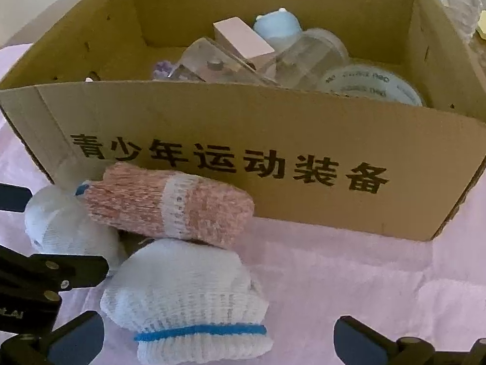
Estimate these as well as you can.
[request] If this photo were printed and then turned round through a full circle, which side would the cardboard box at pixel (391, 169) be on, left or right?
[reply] Right
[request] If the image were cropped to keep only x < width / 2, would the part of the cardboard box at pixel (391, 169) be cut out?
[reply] Yes
